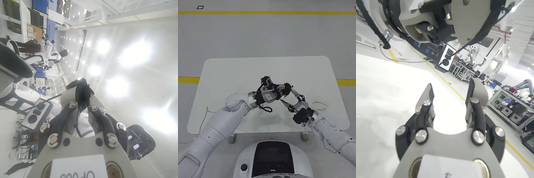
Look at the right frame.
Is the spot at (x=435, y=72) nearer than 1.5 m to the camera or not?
No
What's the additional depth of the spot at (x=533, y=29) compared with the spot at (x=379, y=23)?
Approx. 3.51 m
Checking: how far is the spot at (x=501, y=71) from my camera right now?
Approx. 5.93 m
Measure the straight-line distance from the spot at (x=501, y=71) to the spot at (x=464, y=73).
Approx. 4.02 m
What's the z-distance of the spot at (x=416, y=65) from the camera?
Approx. 2.59 m
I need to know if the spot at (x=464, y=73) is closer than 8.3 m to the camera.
Yes
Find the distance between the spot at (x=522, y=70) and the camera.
Approx. 5.27 m
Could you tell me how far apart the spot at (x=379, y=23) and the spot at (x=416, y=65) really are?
Approx. 2.70 m
